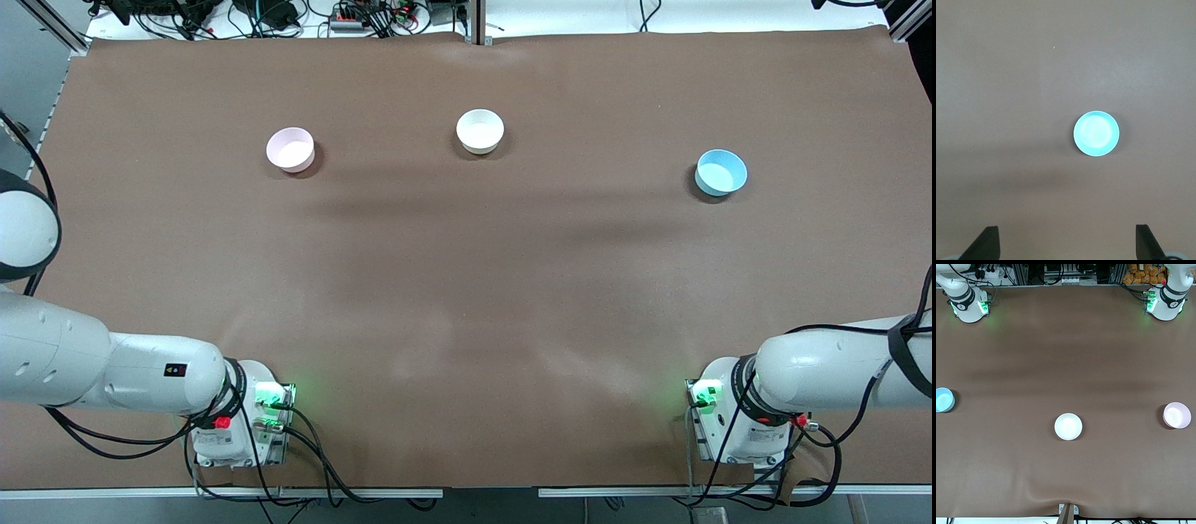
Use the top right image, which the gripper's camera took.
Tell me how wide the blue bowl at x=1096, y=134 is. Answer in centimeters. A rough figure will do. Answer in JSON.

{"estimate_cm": 12}

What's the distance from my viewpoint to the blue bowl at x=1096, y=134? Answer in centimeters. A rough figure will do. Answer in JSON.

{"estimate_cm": 64}

